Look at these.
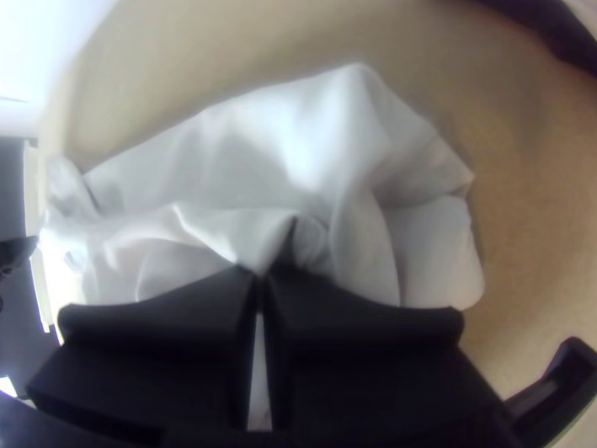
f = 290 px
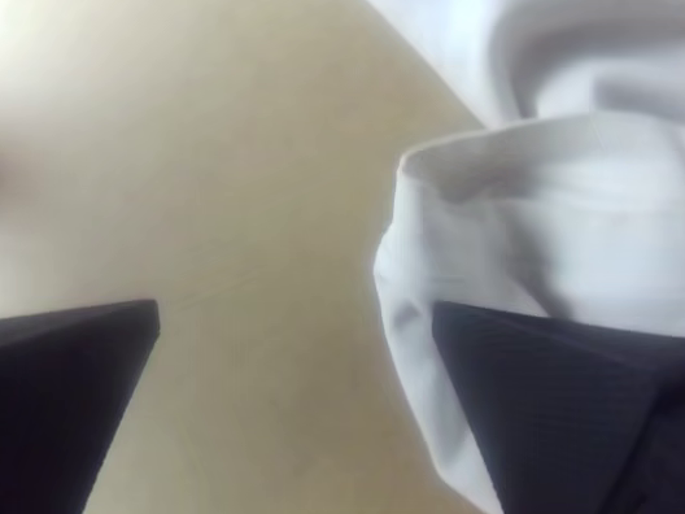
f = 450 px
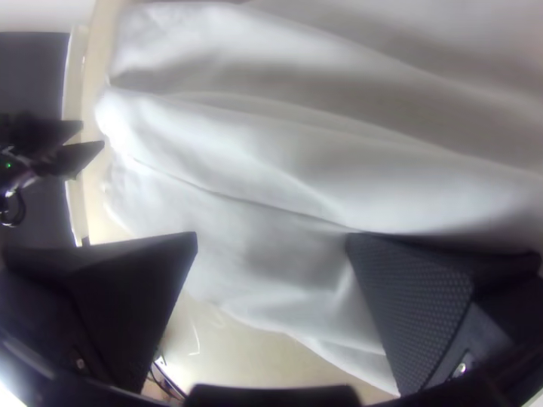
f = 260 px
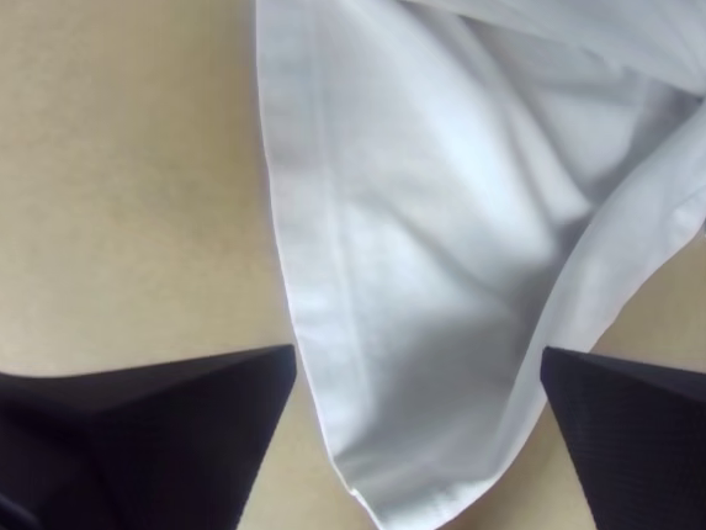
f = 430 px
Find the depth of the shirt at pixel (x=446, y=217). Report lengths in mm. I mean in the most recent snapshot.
About 180 millimetres.
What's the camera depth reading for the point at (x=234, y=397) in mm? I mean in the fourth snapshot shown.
81 millimetres or so.
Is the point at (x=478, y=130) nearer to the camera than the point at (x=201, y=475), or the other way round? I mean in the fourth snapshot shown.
The closer one is the point at (x=201, y=475).
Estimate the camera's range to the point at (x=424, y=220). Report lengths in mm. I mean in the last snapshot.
Around 176 millimetres.
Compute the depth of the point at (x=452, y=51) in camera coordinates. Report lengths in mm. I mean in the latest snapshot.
182 millimetres, roughly.
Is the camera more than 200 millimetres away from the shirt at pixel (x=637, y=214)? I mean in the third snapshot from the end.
No.
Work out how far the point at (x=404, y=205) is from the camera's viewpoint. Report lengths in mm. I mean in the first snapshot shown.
Roughly 110 millimetres from the viewpoint.
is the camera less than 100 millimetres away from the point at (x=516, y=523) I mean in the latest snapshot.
No.
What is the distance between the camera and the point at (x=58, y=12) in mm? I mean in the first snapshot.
337 millimetres, roughly.
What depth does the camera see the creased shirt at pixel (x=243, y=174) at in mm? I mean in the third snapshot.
131 millimetres, roughly.
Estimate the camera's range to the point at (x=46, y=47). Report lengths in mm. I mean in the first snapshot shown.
Estimated at 439 millimetres.
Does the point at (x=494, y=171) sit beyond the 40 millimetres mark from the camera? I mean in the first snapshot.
Yes.
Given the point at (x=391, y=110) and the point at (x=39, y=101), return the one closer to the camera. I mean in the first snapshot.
The point at (x=391, y=110) is the nearer one.
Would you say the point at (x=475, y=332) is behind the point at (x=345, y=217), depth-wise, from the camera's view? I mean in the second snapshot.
No.
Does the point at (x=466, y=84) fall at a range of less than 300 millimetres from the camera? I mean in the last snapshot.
Yes.
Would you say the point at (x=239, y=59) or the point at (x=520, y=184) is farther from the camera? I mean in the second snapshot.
I think the point at (x=239, y=59).
